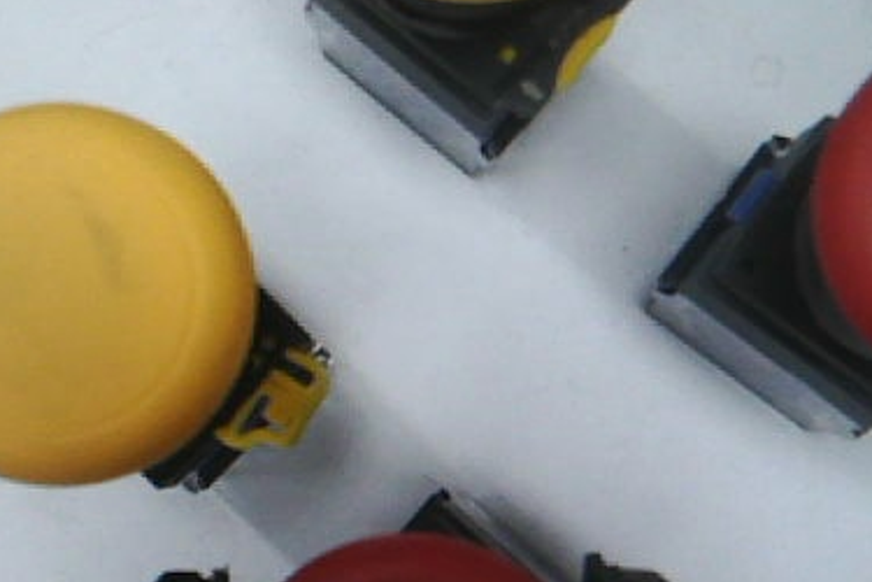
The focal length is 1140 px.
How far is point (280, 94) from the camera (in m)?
0.188
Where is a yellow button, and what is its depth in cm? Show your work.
Location: (61, 273)
Edge pixels: (61, 105), (61, 483)
Apparent size = 483 - 105 = 378 px
Physical size ≈ 3.7 cm
Distance = focal length × physical size / apparent size = 1140 × 3.7 / 378 = 11.2 cm
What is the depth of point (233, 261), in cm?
11.2
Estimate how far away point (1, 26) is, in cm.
18.9
